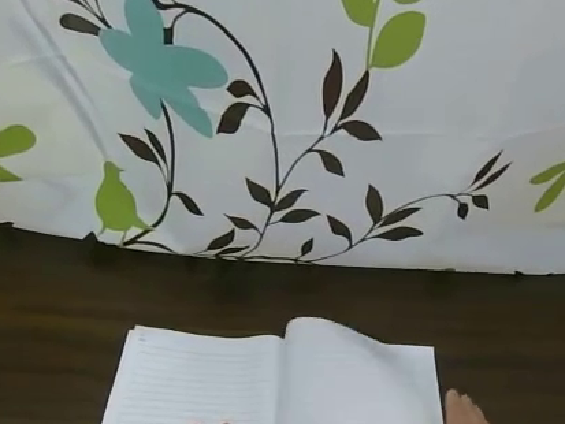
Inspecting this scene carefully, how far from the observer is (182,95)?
0.489m

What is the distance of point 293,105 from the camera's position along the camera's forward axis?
44.6 centimetres

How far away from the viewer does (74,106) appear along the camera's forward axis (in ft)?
1.900

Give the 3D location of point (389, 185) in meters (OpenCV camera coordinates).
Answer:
(0.088, -0.023, 0.514)

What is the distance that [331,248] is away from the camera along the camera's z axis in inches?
23.84

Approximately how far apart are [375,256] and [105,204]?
28.2 centimetres

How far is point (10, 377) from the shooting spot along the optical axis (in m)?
0.555

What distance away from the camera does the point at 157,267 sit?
691mm

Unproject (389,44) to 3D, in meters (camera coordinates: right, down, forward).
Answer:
(0.068, -0.117, 0.406)

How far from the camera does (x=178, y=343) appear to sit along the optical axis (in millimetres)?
570

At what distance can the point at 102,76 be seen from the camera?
522 mm

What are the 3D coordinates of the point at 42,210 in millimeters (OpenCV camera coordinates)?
(-246, 0, 666)

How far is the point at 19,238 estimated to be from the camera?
2.298 ft
